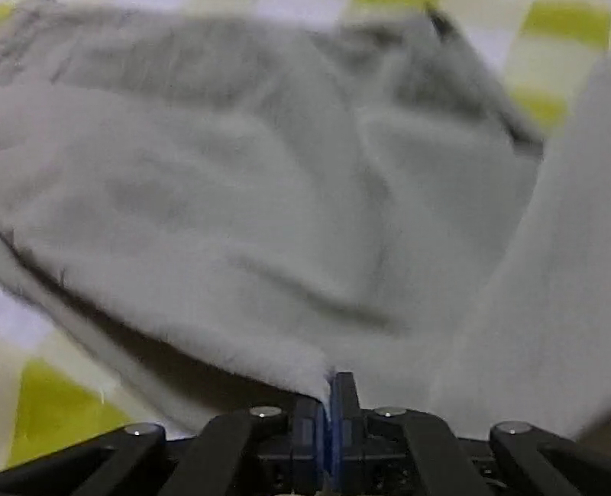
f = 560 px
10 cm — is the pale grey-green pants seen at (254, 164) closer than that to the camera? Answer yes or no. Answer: no
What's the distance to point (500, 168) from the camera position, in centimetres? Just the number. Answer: 22.6
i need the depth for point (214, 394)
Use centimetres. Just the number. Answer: 17.0
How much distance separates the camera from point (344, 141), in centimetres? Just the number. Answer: 24.1
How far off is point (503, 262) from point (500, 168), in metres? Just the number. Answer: 0.048
